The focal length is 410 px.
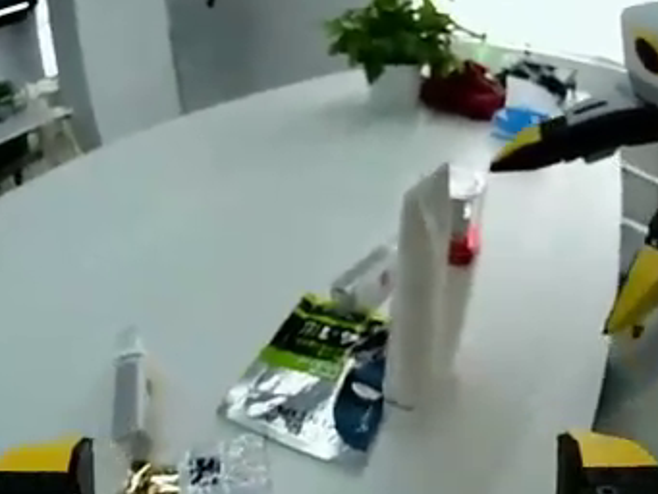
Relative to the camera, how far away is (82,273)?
0.461 metres

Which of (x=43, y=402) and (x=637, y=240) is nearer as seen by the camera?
(x=43, y=402)

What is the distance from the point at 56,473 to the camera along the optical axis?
0.070m

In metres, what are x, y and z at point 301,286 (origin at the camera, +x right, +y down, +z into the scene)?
(-0.028, 0.041, 0.420)

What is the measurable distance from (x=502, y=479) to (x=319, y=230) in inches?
14.26

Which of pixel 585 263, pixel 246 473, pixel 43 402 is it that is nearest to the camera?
pixel 246 473

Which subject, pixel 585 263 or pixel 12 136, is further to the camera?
pixel 12 136

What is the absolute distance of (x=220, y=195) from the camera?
0.624 meters

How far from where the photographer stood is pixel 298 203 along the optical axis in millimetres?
585

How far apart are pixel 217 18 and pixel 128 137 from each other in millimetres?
2215

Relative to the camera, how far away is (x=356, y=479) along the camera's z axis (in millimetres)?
239

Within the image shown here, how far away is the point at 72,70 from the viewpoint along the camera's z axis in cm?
211.1

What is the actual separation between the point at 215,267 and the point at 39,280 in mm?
261

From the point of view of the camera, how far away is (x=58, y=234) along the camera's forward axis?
1.841 feet

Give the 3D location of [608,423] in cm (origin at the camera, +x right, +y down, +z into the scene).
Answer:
(22.8, 13.8, 25.0)

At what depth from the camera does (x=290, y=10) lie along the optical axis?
7.945ft

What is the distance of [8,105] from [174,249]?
10.890ft

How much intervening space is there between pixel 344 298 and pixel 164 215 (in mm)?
347

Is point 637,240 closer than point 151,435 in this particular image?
No

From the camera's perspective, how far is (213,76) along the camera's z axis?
299.4 cm

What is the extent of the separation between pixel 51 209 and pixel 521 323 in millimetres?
789

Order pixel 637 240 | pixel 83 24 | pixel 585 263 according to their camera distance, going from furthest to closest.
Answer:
pixel 83 24
pixel 637 240
pixel 585 263

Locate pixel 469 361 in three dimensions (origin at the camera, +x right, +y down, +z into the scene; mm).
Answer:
(120, 95, 321)
